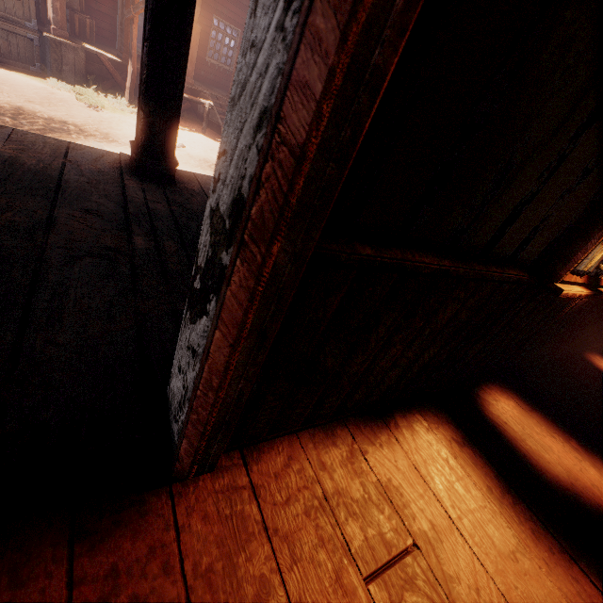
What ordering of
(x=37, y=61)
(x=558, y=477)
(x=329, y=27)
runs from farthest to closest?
(x=37, y=61), (x=558, y=477), (x=329, y=27)

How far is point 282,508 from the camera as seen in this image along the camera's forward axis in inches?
39.4

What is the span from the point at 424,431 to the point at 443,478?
0.23 meters

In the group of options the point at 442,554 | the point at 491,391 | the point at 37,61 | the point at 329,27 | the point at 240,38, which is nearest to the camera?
the point at 329,27

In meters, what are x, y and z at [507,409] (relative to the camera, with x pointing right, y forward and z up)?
(1.34, 1.96, -0.70)

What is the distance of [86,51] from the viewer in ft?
27.3

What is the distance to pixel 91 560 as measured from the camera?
75 cm

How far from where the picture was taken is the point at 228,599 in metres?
0.78

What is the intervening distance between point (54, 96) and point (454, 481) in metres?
10.2

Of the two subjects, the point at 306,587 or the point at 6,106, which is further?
the point at 6,106

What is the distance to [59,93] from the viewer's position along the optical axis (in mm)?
7324

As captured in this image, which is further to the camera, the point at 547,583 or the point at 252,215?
the point at 547,583

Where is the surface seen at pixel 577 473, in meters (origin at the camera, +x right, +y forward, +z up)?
(1.56, 1.71, -0.97)

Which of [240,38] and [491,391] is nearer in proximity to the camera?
[491,391]

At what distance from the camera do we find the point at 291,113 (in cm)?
41

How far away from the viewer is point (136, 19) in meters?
7.91

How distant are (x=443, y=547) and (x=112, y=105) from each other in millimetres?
11082

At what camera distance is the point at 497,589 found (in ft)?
3.45

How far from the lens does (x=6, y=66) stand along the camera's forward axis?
24.4 ft

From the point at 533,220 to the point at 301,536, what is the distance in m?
1.31

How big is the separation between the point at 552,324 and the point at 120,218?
297 centimetres

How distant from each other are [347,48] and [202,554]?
116 cm

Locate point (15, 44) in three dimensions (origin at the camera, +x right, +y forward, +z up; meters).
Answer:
(-7.02, 7.40, 6.30)
